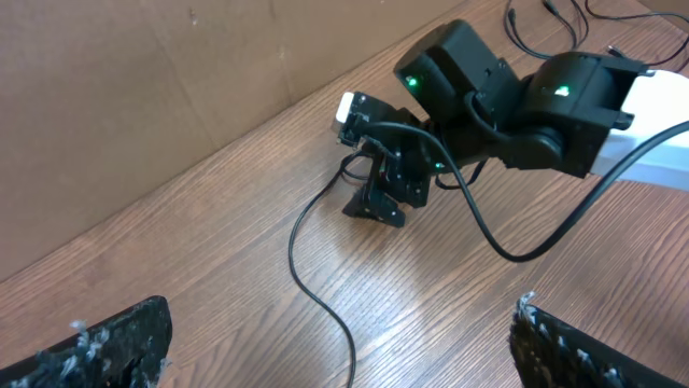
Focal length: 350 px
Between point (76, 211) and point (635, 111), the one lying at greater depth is point (76, 211).
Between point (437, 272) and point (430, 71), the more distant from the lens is point (437, 272).
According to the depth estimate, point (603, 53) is 67.9 cm from the camera.
